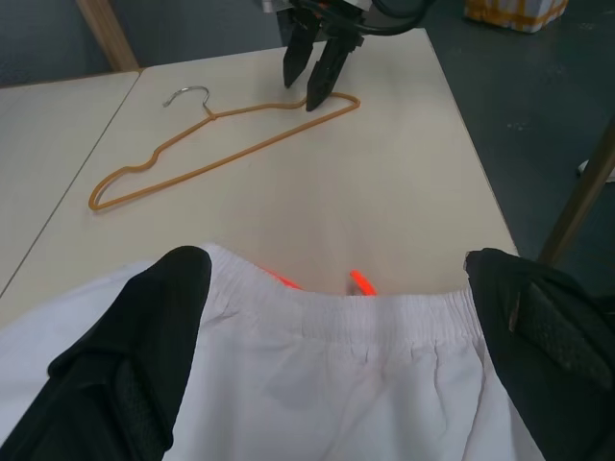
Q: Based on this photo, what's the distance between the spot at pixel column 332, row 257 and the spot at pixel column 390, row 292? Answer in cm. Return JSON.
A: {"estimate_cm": 4.6}
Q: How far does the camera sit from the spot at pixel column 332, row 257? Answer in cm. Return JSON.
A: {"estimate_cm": 25.9}
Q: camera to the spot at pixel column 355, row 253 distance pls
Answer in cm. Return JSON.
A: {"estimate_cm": 25.9}
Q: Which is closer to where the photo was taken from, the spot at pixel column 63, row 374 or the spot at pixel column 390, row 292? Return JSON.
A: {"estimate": "spot at pixel column 63, row 374"}
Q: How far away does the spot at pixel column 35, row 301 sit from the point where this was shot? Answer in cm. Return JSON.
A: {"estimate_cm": 27.7}
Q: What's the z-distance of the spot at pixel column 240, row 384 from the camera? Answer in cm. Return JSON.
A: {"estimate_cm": 20.1}
